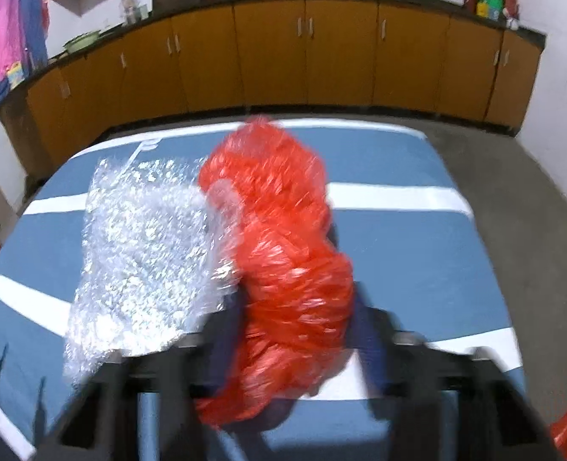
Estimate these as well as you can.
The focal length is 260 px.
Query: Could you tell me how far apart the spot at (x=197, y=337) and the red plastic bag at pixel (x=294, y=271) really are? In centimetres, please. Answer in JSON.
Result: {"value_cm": 4}
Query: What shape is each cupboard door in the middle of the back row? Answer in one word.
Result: Rectangular
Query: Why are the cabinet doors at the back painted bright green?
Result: They aren't green; the cabinet doors are brown.
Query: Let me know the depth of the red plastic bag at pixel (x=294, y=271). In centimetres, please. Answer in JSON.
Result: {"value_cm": 9}
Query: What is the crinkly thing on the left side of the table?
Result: It is a sheet or bag of clear, crinkled plastic.
